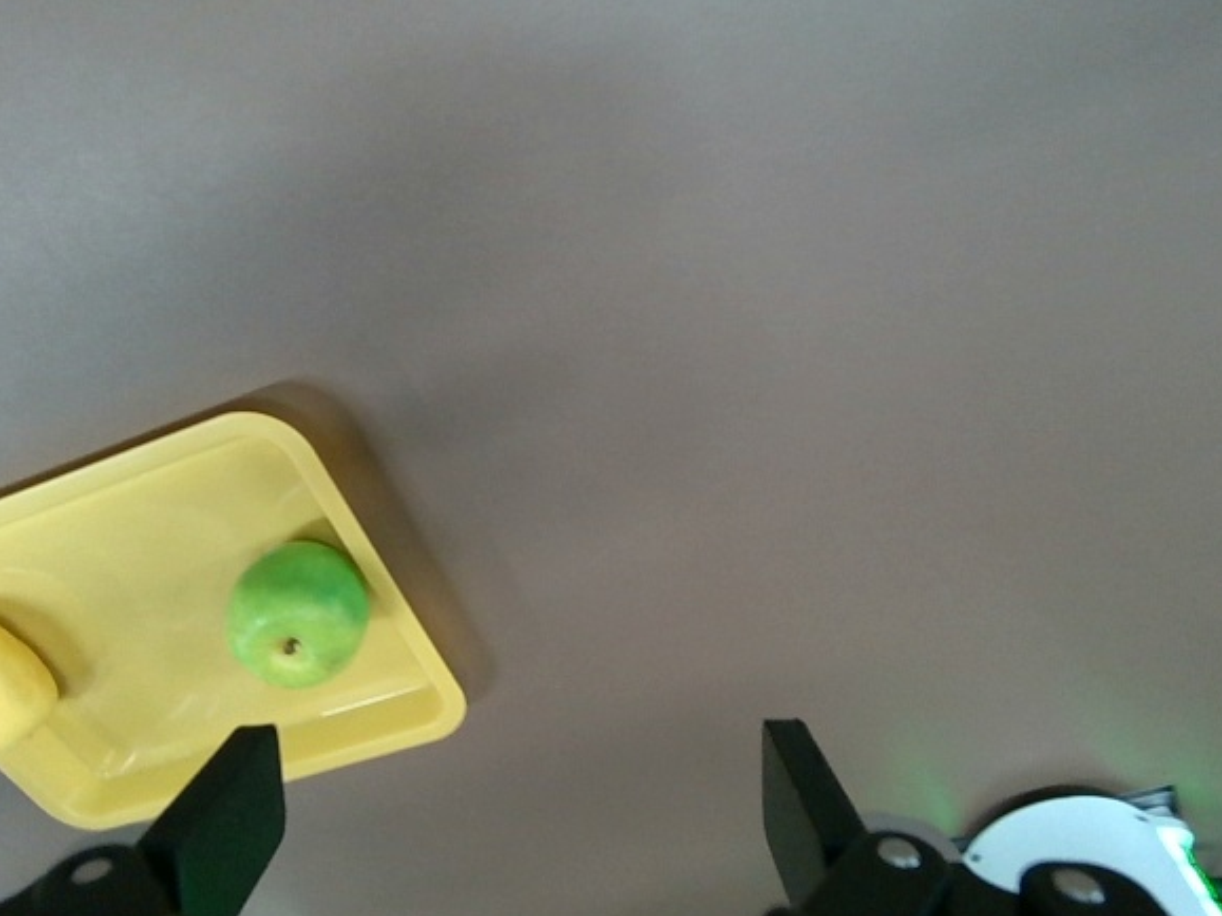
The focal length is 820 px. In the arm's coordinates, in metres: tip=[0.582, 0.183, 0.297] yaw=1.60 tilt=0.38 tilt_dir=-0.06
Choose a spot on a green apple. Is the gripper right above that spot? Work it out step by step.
Green apple: pixel (298, 617)
Spot straight below the gripper: (568, 281)
Error right in the picture ≈ -0.148 m
Error up in the picture ≈ -0.168 m
Picture right, in the arm's axes = (cos(yaw), sin(yaw)) = (cos(1.60), sin(1.60)) = (-0.029, 1.000)
Picture up, in the arm's axes = (-sin(yaw), cos(yaw)) = (-1.000, -0.029)
Move = error right * picture right + error up * picture up = -0.148 * (-0.029, 1.000) + (-0.168) * (-1.000, -0.029) = (0.172, -0.143) m
New position = tip + move = (0.582, 0.183) + (0.172, -0.143) = (0.754, 0.040) m
Distance to move = sqrt(0.172^2 + (-0.143)^2) = 0.224 m
Lined up (within 0.02 m)? 0.224 >= 0.02, so no
